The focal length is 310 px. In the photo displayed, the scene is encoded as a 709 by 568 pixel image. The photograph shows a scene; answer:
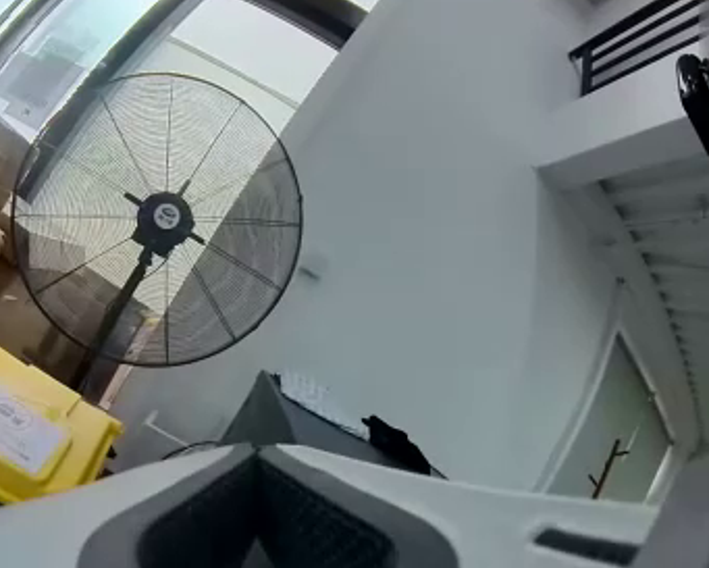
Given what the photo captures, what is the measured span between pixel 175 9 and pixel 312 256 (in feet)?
5.550

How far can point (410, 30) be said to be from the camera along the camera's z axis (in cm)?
145.9

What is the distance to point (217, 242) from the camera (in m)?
0.822

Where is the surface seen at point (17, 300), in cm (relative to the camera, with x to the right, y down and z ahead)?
(-109.7, 4.5, 65.2)

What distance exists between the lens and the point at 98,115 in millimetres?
557

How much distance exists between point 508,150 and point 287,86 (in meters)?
1.226

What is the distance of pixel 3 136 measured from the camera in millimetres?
430

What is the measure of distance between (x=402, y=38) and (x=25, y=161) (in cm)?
171.0

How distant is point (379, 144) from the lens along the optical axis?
1.328m

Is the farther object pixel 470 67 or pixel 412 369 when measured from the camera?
pixel 470 67

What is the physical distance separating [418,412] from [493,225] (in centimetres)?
94.6

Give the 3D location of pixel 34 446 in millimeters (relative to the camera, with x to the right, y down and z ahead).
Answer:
(-528, 289, 313)

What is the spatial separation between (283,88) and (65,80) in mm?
1225

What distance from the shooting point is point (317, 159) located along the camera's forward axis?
121.4cm

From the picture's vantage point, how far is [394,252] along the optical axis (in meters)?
1.333

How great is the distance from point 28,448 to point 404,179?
149.7 cm

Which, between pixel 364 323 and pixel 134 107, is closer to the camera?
pixel 134 107

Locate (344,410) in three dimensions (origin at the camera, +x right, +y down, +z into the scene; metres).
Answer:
(-0.017, 0.334, 0.804)

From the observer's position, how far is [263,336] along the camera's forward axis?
1.107 m

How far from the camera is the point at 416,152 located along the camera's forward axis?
1401mm

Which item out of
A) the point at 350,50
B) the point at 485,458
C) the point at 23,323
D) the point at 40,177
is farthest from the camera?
the point at 485,458

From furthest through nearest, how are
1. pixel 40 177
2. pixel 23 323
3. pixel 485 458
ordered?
pixel 485 458, pixel 23 323, pixel 40 177

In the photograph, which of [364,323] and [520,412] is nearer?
[364,323]
